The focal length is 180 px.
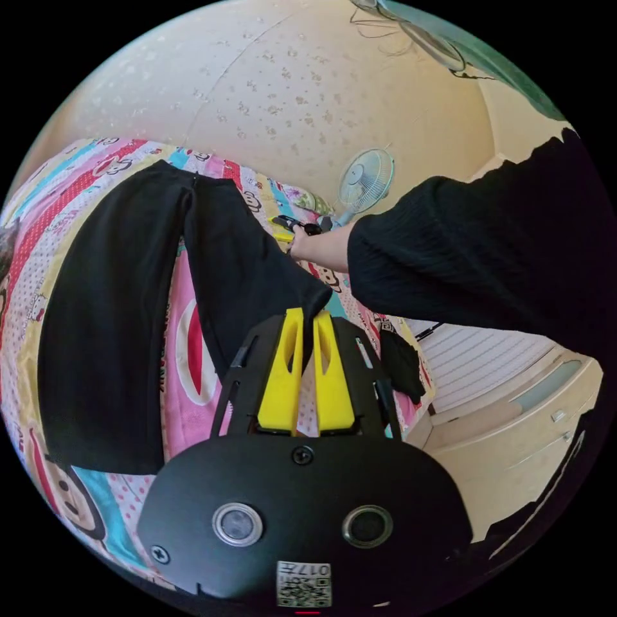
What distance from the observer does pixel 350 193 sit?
1.003 m

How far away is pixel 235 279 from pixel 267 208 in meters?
0.587

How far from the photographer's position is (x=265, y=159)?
37.11 inches

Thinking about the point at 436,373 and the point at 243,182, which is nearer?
the point at 243,182

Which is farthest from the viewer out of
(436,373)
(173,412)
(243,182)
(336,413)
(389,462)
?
(436,373)

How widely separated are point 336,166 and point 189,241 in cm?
133.8

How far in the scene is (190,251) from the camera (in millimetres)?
352

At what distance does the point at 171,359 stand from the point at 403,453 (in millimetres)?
327

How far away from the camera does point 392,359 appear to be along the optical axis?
622 mm

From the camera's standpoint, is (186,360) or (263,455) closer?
(263,455)

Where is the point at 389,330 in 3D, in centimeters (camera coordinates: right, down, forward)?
(34.4, 6.8, 75.0)

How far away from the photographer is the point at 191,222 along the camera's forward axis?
37.5 centimetres

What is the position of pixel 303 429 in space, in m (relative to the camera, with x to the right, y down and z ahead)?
(-0.014, 0.216, 0.303)

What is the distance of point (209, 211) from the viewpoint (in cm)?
46.2

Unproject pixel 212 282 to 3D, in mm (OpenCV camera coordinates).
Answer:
(-215, -70, 358)

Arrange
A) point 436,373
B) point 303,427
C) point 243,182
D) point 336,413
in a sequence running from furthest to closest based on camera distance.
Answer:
point 436,373 > point 243,182 > point 303,427 > point 336,413

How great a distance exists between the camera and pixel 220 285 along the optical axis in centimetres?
36.8

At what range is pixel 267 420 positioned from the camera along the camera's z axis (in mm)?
62

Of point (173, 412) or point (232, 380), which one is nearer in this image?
point (232, 380)

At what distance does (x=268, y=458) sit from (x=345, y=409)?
35 millimetres

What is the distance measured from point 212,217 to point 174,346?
0.407 meters

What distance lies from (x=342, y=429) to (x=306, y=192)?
4.584ft

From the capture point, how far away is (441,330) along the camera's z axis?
178.2 centimetres
